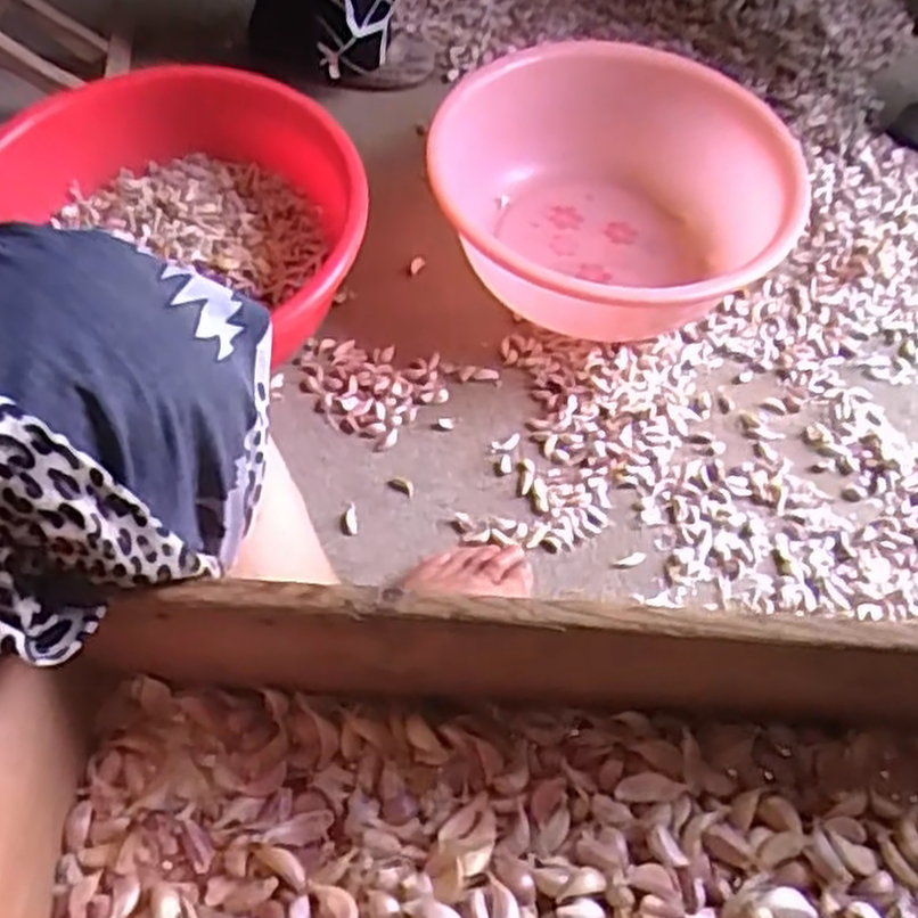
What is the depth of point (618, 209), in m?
0.864
